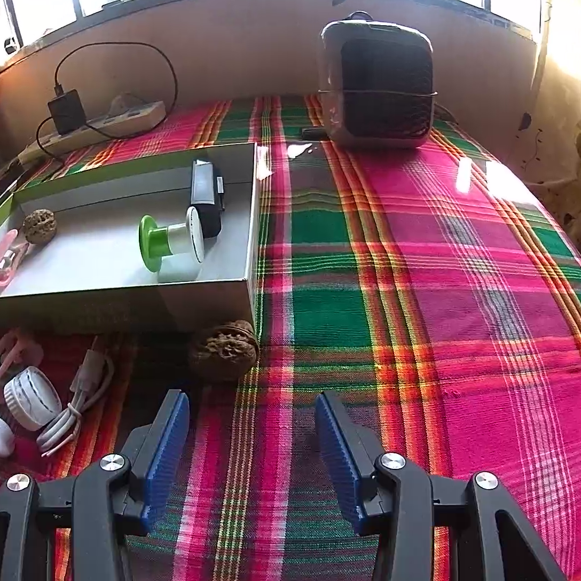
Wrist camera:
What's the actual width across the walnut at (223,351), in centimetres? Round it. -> That'd be about 3 centimetres.
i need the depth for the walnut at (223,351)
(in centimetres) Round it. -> The depth is 13 centimetres.
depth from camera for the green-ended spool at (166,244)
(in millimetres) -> The camera is 175 millimetres from the green-ended spool at (166,244).
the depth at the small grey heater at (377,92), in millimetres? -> Close to 226 millimetres.
